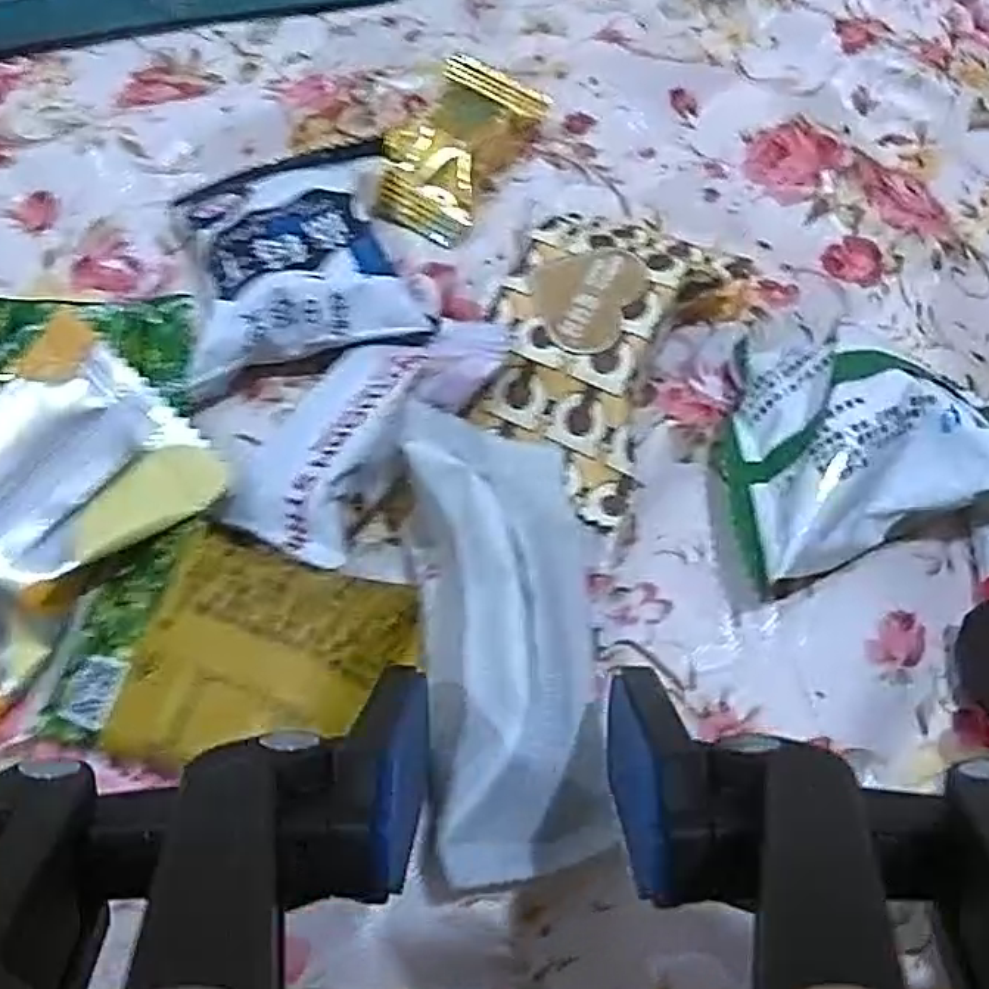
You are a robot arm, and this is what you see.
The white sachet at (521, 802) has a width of 0.03 m.
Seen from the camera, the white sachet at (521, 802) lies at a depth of 0.16 m.
